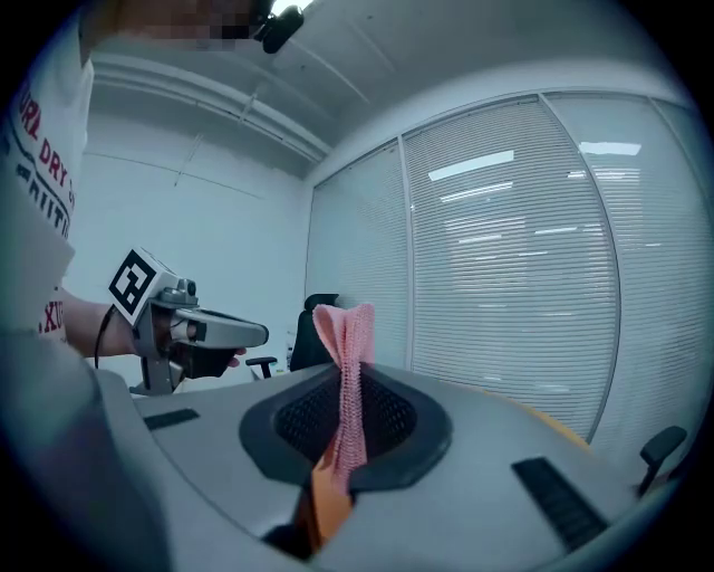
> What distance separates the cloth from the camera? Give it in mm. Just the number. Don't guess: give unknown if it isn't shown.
103
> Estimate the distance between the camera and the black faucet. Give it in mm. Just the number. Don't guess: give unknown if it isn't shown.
unknown
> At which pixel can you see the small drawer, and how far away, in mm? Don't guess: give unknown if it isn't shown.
unknown
